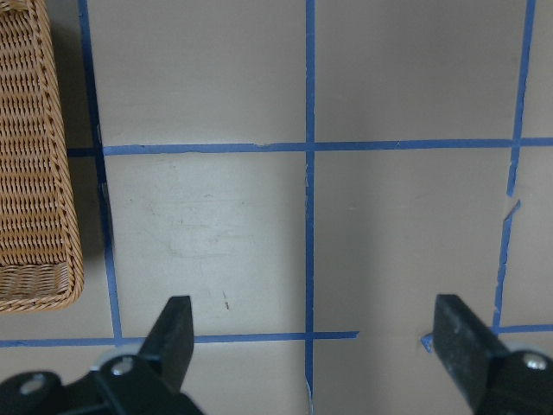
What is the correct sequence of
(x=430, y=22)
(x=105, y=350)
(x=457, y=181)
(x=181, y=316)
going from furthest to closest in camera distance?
1. (x=105, y=350)
2. (x=457, y=181)
3. (x=430, y=22)
4. (x=181, y=316)

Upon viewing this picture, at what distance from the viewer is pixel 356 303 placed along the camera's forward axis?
0.50 metres

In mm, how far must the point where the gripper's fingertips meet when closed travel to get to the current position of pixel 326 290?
348

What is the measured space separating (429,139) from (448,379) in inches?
12.42

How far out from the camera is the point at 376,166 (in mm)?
467

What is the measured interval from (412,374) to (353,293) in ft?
0.46

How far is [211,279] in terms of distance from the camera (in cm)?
49.1

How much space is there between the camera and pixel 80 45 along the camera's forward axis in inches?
16.94

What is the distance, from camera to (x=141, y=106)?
0.45m

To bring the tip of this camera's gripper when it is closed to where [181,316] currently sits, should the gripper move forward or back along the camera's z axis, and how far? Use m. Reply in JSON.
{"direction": "back", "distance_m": 0.029}

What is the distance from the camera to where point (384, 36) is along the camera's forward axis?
438mm

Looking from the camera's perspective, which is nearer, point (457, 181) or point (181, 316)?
point (181, 316)

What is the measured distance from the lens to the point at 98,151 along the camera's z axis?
1.491 feet

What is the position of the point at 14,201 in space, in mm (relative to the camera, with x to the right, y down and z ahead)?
(-299, -5, 447)

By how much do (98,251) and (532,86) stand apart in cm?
53.6

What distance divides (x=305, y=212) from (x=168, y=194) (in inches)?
6.29

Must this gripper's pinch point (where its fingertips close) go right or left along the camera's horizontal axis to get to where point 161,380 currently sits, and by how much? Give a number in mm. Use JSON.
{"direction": "left", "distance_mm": 40}

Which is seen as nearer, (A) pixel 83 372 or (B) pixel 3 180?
(B) pixel 3 180

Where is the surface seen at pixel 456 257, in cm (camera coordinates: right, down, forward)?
(21.2, 6.3, 49.5)

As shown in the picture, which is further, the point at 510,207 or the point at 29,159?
the point at 510,207

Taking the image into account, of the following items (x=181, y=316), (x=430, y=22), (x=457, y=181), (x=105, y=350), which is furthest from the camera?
(x=105, y=350)

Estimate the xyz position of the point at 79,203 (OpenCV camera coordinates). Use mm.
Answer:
(-236, -3, 466)

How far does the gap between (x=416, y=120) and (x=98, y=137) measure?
358 millimetres

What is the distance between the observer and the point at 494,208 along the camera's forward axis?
1.585 ft

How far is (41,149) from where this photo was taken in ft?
1.43

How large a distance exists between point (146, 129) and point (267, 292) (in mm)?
238

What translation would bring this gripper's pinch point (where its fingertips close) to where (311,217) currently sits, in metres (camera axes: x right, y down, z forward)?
(0.021, -0.025, 0.319)
